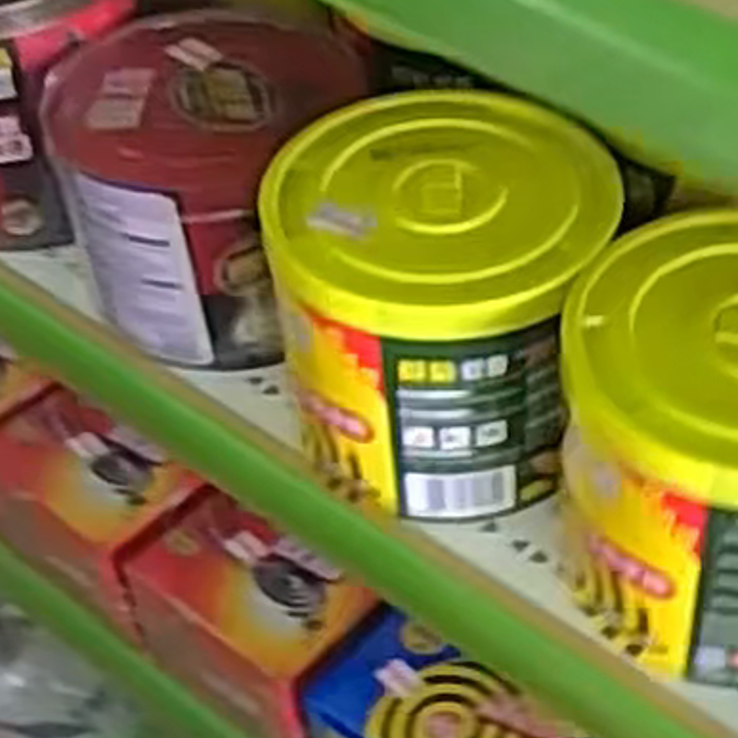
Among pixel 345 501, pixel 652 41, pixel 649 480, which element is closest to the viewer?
pixel 652 41

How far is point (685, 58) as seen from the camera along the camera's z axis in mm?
316

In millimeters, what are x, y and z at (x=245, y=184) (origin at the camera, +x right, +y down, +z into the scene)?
(-48, -73, 581)

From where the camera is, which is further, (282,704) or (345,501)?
(282,704)

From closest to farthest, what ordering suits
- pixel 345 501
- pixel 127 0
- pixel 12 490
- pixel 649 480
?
pixel 649 480
pixel 345 501
pixel 127 0
pixel 12 490

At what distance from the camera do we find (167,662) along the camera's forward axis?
2.872 ft

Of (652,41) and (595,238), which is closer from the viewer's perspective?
(652,41)

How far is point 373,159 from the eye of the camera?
564 mm

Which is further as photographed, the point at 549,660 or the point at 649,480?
the point at 549,660

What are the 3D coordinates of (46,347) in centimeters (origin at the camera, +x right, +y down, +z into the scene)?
(-14.8, -1.0, 68.2)

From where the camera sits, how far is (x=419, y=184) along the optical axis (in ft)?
1.802

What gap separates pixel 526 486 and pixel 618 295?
0.107 m

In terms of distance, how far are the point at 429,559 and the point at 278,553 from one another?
29.0 centimetres

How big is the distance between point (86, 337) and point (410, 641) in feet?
0.840

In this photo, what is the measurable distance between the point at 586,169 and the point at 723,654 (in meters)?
0.191

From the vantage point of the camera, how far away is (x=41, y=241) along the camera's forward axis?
70.3cm

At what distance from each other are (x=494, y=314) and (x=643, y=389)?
64 millimetres

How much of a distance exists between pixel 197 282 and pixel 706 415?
0.244m

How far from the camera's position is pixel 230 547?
2.749ft

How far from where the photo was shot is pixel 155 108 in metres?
0.628

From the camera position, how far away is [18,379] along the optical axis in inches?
37.69

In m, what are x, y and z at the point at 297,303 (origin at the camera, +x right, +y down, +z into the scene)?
(-0.025, -0.024, 0.524)

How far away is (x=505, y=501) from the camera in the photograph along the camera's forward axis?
566mm
